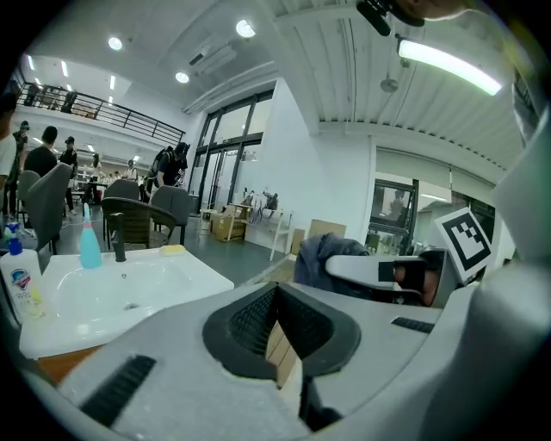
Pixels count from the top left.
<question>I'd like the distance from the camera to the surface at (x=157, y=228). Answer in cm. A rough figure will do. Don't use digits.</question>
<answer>one hundred thirty-nine centimetres</answer>
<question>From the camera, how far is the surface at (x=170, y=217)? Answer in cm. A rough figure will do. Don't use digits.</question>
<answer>sixty-eight centimetres</answer>
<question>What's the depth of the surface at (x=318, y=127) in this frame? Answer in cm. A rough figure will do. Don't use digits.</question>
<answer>two hundred thirteen centimetres</answer>
